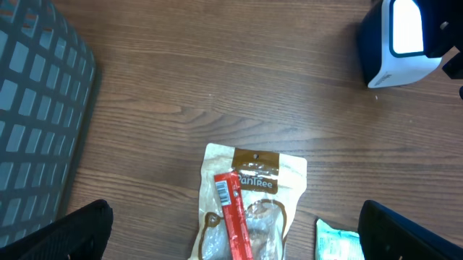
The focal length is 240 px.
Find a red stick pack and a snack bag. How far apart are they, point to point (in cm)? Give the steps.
Red stick pack: at (227, 180), depth: about 32.5 cm
Snack bag: at (272, 172), depth: about 34.2 cm
Difference across the image: about 6.5 cm
Depth difference = 34.2 - 32.5 = 1.7 cm
Straight-line distance = sqrt(difference across the image^2 + depth difference^2) = sqrt(6.5^2 + 1.7^2) = 6.7 cm
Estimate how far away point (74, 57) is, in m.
0.290
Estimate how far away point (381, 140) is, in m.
0.371
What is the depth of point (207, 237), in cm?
32.4
